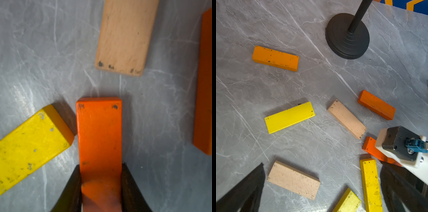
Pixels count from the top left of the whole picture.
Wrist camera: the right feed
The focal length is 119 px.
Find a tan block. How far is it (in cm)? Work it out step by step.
Location: (293, 180)
Edges: (270, 170), (317, 190)
Size in the image = sqrt((317 - 270)**2 + (190 - 170)**2) = 51 px
True size ~ 8.8 cm
Distance from the camera = focal length * true size / size in the image = 119 * 8.8 / 51 = 20.5 cm
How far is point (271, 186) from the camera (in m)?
0.208
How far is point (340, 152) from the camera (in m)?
0.246
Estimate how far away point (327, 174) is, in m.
0.232
